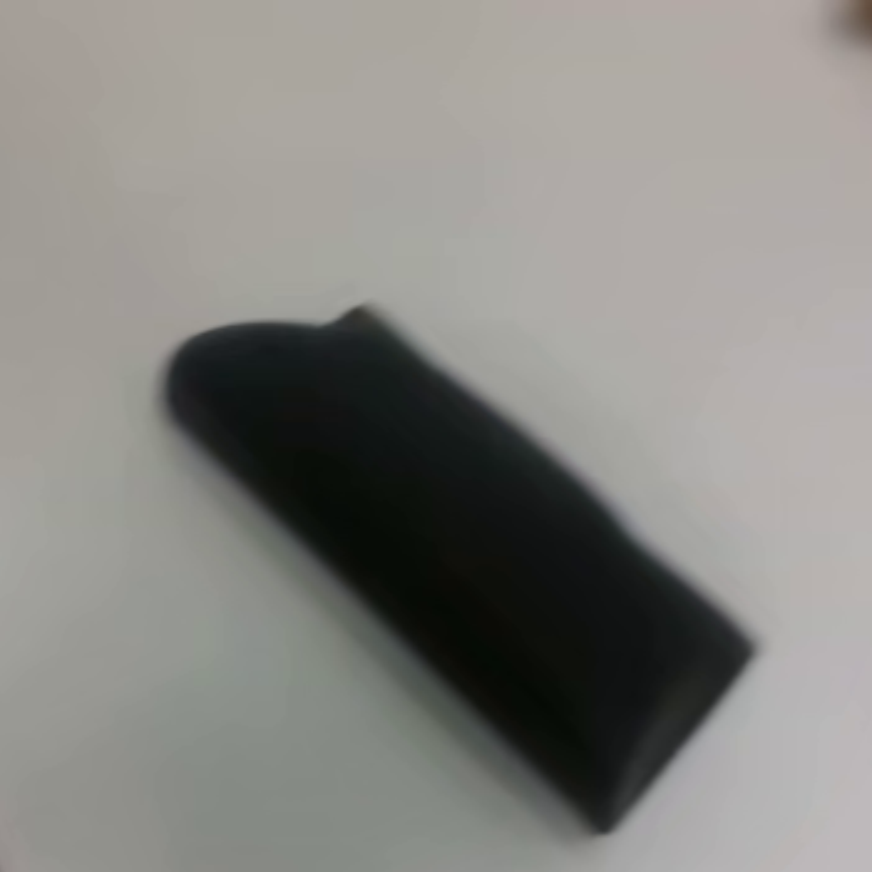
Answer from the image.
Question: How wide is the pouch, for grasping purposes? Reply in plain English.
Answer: 6 cm

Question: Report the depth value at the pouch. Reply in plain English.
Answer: Approximately 37 cm.

